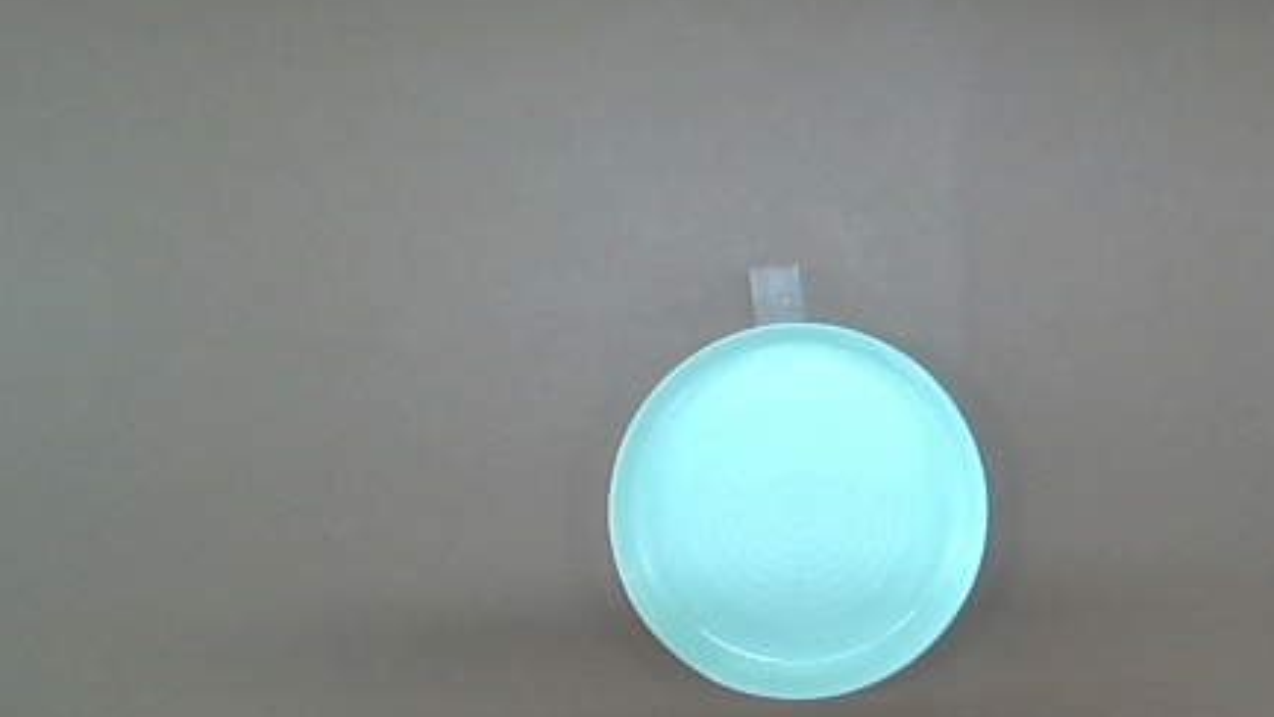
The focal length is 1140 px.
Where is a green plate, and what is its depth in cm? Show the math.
Location: (796, 486)
Opposite edges: (609, 511), (984, 511)
Size in the image = 984 - 609 = 375 px
Real size ≈ 18.7 cm
Depth = focal length × real size / size in the image = 1140 × 18.7 / 375 = 56.8 cm
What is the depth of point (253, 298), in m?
0.553
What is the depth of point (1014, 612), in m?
0.582
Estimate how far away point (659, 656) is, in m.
0.577
